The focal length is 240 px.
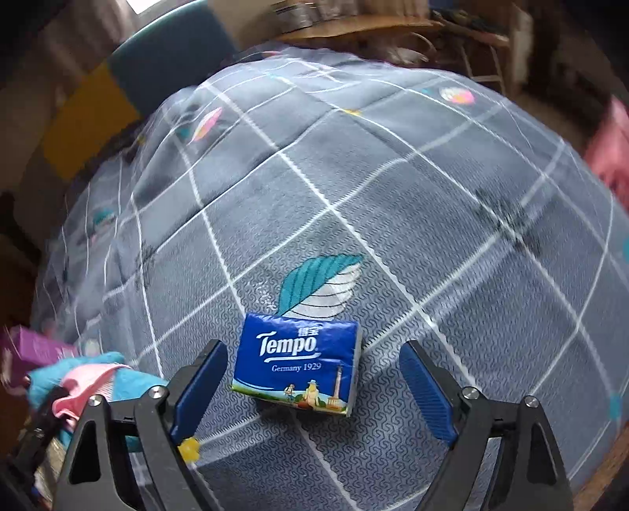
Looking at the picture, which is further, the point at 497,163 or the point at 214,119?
the point at 214,119

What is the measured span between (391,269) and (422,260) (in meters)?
0.02

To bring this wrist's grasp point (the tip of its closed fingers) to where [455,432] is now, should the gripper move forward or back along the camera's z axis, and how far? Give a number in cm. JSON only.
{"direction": "back", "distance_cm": 7.6}

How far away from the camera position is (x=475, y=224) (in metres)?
0.15

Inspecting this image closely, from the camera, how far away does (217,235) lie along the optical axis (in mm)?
219

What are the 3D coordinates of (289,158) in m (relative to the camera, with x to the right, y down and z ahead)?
(-0.024, -0.121, 0.231)

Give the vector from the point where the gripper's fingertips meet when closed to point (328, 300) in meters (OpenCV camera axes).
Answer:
(0.009, -0.019, 0.037)

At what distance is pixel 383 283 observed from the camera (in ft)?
0.52

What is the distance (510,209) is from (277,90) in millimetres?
328

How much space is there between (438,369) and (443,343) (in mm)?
55

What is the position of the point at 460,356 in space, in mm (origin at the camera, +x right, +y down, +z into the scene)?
(92, 51, 124)

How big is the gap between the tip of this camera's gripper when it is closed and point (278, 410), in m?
0.06

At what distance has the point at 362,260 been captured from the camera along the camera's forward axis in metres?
0.17

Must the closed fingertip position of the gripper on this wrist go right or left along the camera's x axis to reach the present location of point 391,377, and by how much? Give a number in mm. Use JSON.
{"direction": "right", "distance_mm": 47}

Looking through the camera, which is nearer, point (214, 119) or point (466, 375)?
point (466, 375)

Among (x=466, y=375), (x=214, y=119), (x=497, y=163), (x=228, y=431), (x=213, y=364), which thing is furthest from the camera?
(x=214, y=119)

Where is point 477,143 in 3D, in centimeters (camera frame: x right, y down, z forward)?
(17.2, -13.7, 18.1)

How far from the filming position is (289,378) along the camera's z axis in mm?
122

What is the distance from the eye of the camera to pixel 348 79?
1.097 ft

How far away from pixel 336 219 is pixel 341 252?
0.099ft

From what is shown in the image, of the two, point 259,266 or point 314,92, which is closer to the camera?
point 259,266

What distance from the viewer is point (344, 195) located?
0.643 ft

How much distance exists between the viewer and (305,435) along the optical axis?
13.0cm

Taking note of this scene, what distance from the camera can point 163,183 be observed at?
0.29 meters

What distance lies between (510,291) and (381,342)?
0.335ft

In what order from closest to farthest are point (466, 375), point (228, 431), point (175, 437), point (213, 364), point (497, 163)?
point (175, 437) < point (213, 364) < point (466, 375) < point (228, 431) < point (497, 163)

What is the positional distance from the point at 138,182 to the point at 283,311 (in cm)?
33.5
